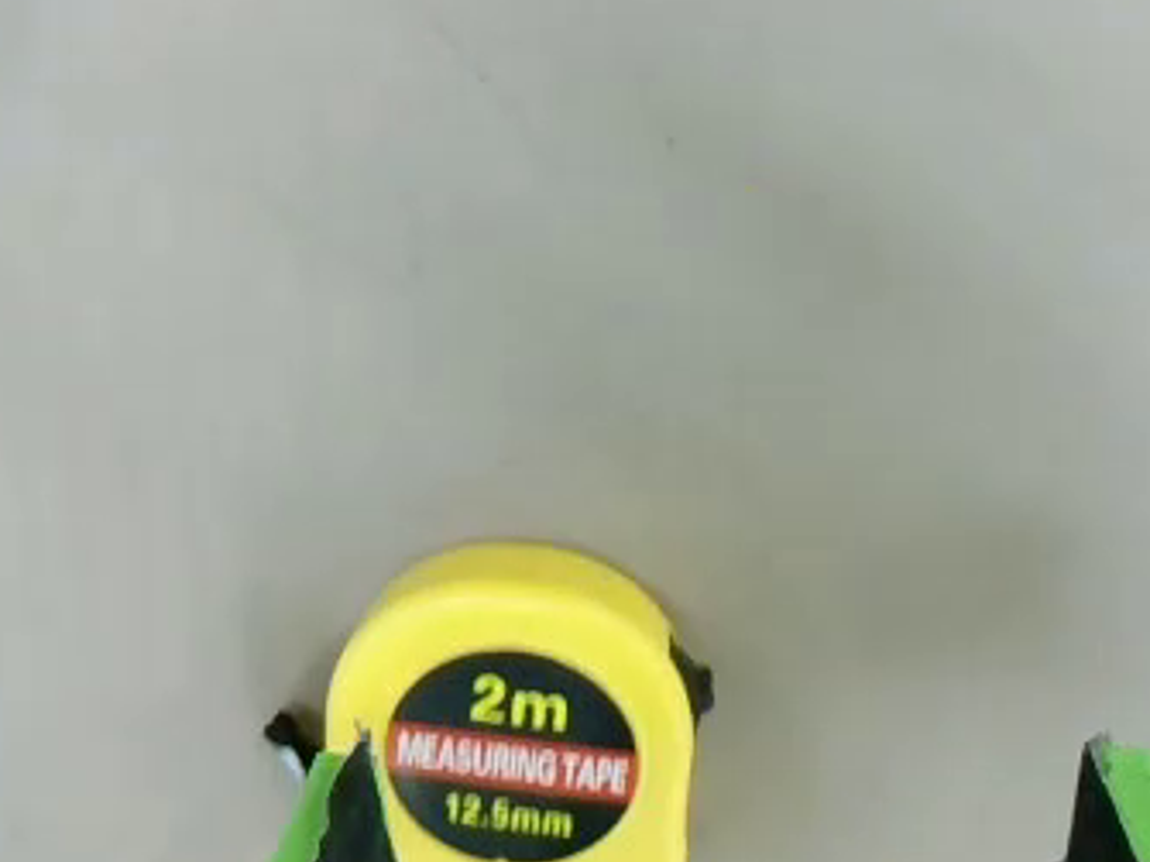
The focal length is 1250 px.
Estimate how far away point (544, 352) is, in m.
0.19
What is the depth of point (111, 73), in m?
0.18
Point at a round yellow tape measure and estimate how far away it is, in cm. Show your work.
Location: (523, 692)
Opposite edges: (331, 700), (692, 742)
Apparent size = √((692 - 331)² + (742 - 700)²) = 363 px
Physical size ≈ 5.6 cm
Distance = focal length · physical size / apparent size = 1250 · 5.6 / 363 = 19.3 cm
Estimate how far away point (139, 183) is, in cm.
18.3
